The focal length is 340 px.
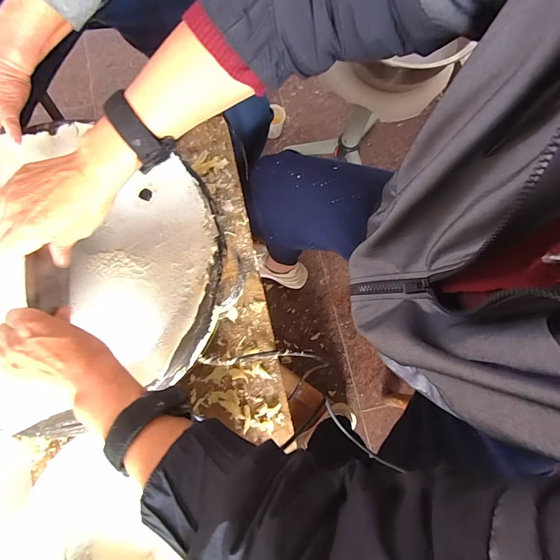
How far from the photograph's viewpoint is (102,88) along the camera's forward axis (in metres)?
1.138

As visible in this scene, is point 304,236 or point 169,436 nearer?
point 169,436

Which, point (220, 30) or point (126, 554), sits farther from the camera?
point (126, 554)

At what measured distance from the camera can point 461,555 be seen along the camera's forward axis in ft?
0.441

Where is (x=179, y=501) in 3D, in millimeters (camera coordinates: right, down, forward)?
(-59, 130, 194)

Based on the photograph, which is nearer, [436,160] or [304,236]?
[436,160]

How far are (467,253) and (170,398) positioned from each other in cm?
24.0

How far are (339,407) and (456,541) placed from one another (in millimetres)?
727

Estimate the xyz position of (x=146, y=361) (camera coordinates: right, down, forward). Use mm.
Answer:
(-148, 91, 368)

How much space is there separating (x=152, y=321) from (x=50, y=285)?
4.57 inches

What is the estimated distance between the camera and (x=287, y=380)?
2.975 ft

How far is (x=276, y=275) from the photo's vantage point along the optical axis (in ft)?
3.060

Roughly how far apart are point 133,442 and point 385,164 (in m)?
1.121

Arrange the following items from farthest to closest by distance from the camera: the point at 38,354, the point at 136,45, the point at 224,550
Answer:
the point at 136,45, the point at 38,354, the point at 224,550

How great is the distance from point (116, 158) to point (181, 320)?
0.180 m

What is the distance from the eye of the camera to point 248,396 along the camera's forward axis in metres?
0.509

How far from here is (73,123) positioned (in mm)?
416

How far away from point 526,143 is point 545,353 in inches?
4.58

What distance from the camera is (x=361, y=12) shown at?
210 mm

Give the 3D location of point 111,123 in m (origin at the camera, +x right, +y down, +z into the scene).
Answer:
(-0.137, -0.127, 0.271)

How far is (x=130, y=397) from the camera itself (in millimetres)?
250

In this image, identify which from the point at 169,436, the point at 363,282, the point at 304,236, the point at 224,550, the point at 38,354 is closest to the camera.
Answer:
the point at 224,550

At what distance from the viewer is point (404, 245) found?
0.309m
